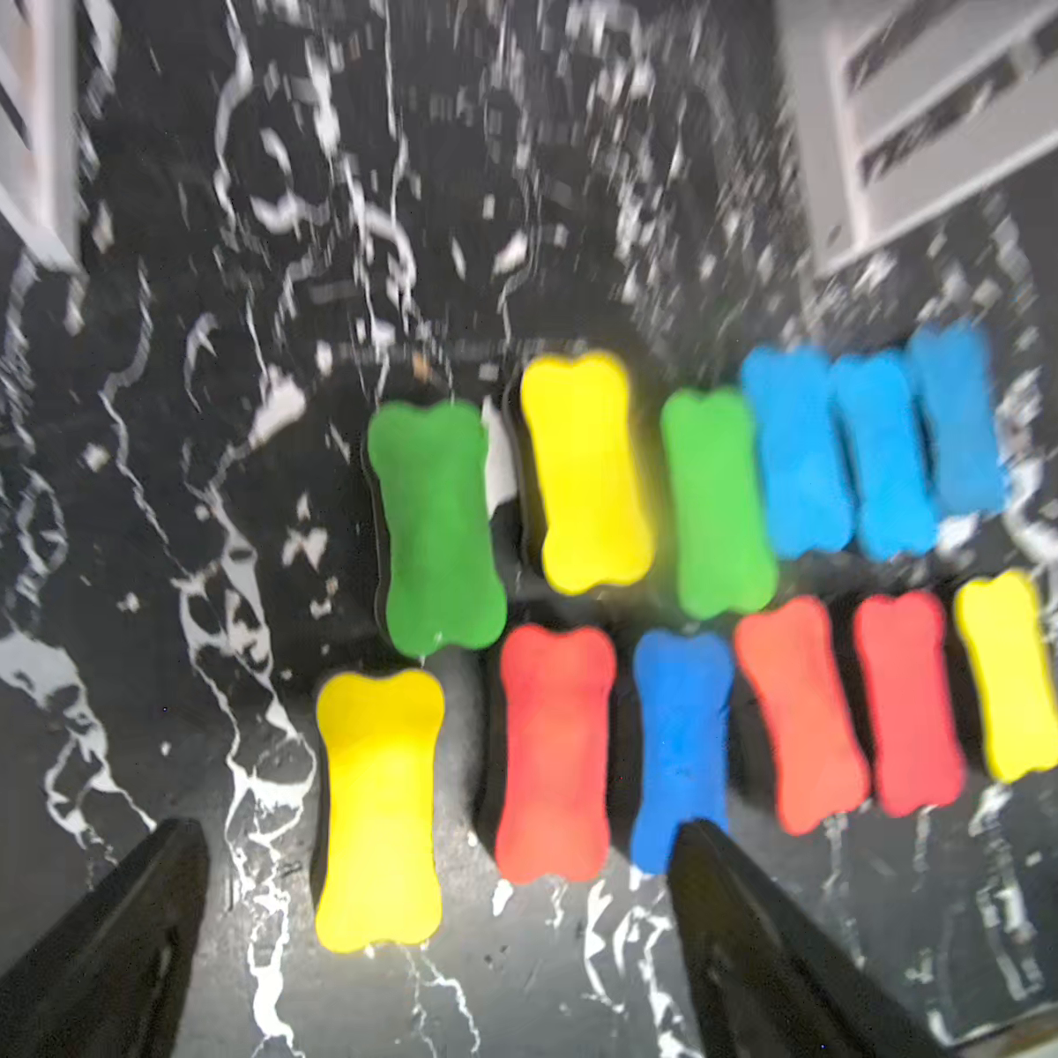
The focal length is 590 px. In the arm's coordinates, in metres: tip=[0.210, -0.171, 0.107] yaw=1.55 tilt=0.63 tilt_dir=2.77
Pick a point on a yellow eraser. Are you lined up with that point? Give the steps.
Yellow eraser: pixel (381, 718)
Spot straight below the gripper: (376, 738)
Gap right in the picture ≈ 0.002 m
Gap up in the picture ≈ 0.005 m
Picture right, in the arm's axes = (cos(yaw), sin(yaw)) = (cos(1.55), sin(1.55)) = (0.021, 1.000)
Picture up, in the arm's axes = (-sin(yaw), cos(yaw)) = (-1.000, 0.021)
Move = gap right × picture right + gap up × picture up = 0.002 × (0.021, 1.000) + 0.005 × (-1.000, 0.021) = (-0.005, 0.002) m
New position = tip + move = (0.210, -0.171) + (-0.005, 0.002) = (0.205, -0.169) m
Distance to move = √((-0.005)² + 0.002²) = 0.005 m
Lined up (within 0.02 m)? 0.005 < 0.02, so yes
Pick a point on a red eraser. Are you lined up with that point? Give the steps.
Red eraser: pixel (557, 670)
Spot straight below the gripper: (376, 738)
Gap right in the picture ≈ 0.057 m
Gap up in the picture ≈ 0.015 m
Picture right, in the arm's axes = (cos(yaw), sin(yaw)) = (cos(1.55), sin(1.55)) = (0.021, 1.000)
Picture up, in the arm's axes = (-sin(yaw), cos(yaw)) = (-1.000, 0.021)
Move = gap right × picture right + gap up × picture up = 0.057 × (0.021, 1.000) + 0.015 × (-1.000, 0.021) = (-0.014, 0.057) m
New position = tip + move = (0.210, -0.171) + (-0.014, 0.057) = (0.196, -0.114) m
Distance to move = √((-0.014)² + 0.057²) = 0.059 m
Lined up (within 0.02 m)? 0.059 ≥ 0.02, so no
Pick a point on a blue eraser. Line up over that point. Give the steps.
Blue eraser: pixel (681, 666)
Spot straight below the gripper: (376, 738)
Gap right in the picture ≈ 0.100 m
Gap up in the picture ≈ 0.015 m
Picture right, in the arm's axes = (cos(yaw), sin(yaw)) = (cos(1.55), sin(1.55)) = (0.021, 1.000)
Picture up, in the arm's axes = (-sin(yaw), cos(yaw)) = (-1.000, 0.021)
Move = gap right × picture right + gap up × picture up = 0.100 × (0.021, 1.000) + 0.015 × (-1.000, 0.021) = (-0.013, 0.100) m
New position = tip + move = (0.210, -0.171) + (-0.013, 0.100) = (0.197, -0.071) m
Distance to move = √((-0.013)² + 0.100²) = 0.101 m
Already lined up (within 0.02 m)? 0.101 ≥ 0.02, so no
